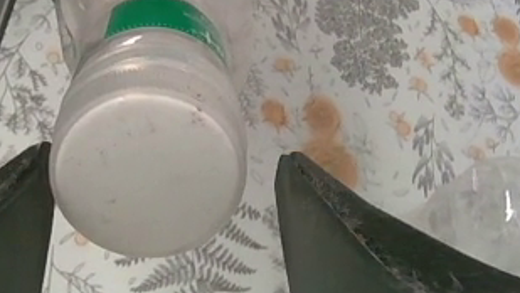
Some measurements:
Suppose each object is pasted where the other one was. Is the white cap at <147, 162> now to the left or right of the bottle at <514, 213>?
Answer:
right
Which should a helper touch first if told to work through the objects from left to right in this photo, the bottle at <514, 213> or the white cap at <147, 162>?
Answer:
the white cap
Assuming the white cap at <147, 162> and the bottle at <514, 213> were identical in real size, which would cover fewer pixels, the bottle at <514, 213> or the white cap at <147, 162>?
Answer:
the bottle
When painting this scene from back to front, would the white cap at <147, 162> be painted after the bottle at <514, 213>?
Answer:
yes
